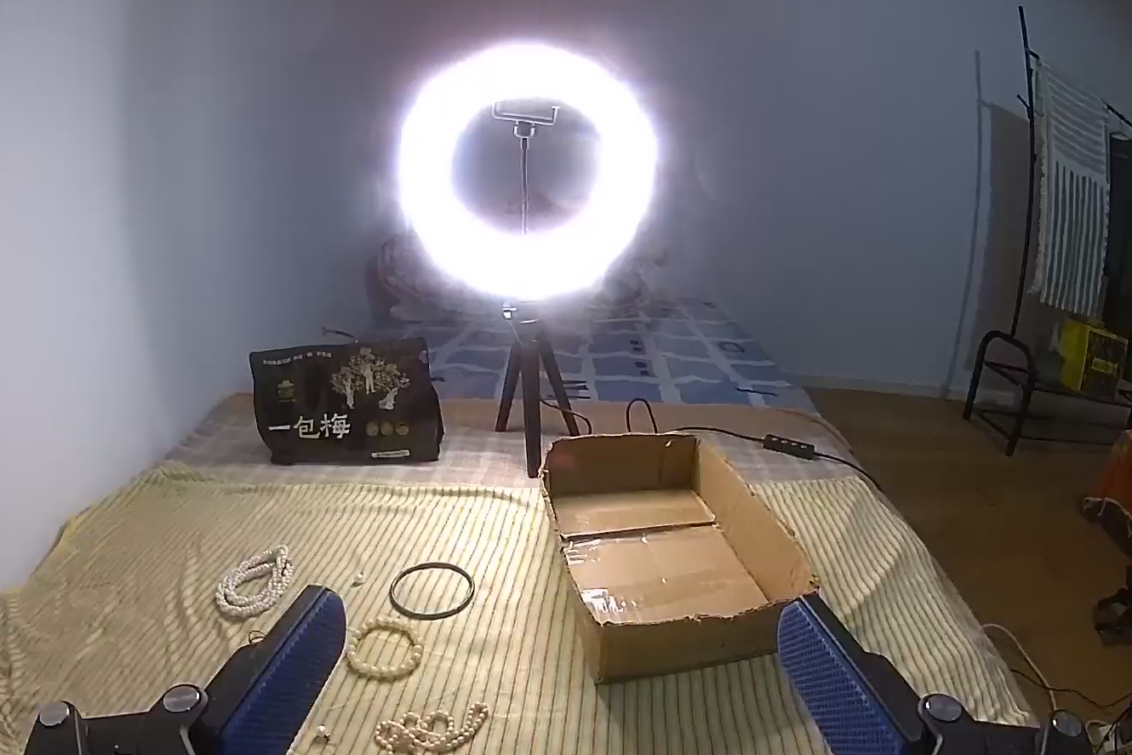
Q: If someone slid the black printed bag near (x=362, y=401) over to the cardboard box near (x=683, y=569), would it travel up or down in the frame?
A: Down.
Q: Is the cardboard box near (x=683, y=569) to the left or right of the clothes rack near (x=1004, y=420) in the image?
A: Left.
Q: Could you work out how the black tripod near (x=532, y=351) must move to reach the clothes rack near (x=1004, y=420), in terms of the camera's left/right, up/down and forward/back?
A: Right: 184.6 cm, down: 2.8 cm, forward: 95.4 cm.
